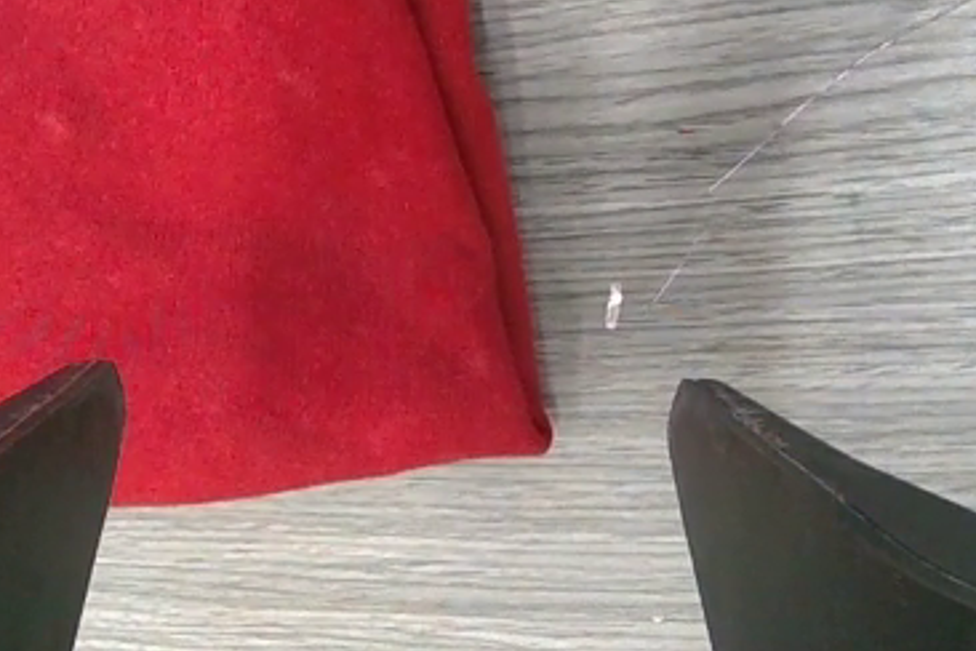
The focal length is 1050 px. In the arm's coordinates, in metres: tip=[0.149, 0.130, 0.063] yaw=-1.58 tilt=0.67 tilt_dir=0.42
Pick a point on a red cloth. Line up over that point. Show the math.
Red cloth: pixel (12, 17)
Spot straight below the gripper: (468, 315)
Error right in the picture: about -0.089 m
Error up in the picture: about 0.050 m
Picture right, in the arm's axes = (cos(yaw), sin(yaw)) = (cos(-1.58), sin(-1.58)) = (-0.009, -1.000)
Picture up, in the arm's axes = (-sin(yaw), cos(yaw)) = (1.000, -0.009)
Move = error right * picture right + error up * picture up = -0.089 * (-0.009, -1.000) + 0.050 * (1.000, -0.009) = (0.051, 0.089) m
Target = tip + move = (0.149, 0.130) + (0.051, 0.089) = (0.200, 0.219) m
Length of the move = sqrt(0.051^2 + 0.089^2) = 0.103 m
Already lined up (within 0.02 m)? 0.103 >= 0.02, so no
